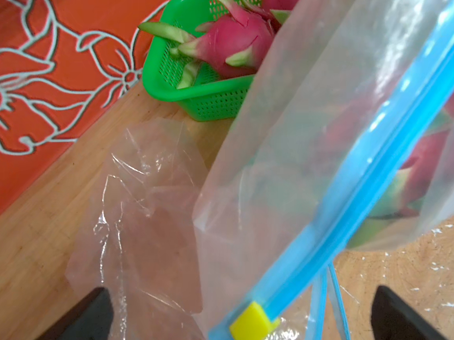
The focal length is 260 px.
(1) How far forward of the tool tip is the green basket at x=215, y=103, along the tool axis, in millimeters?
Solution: 302 mm
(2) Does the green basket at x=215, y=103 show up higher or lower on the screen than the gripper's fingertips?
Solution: higher
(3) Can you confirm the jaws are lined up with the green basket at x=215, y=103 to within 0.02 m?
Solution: no
